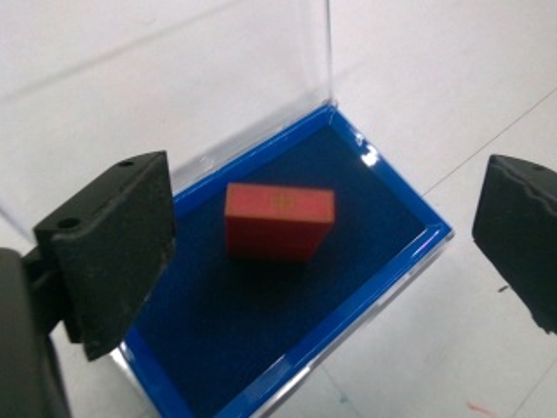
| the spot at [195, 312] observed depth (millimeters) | 139 |
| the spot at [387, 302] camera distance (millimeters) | 162 |
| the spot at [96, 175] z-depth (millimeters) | 173 |
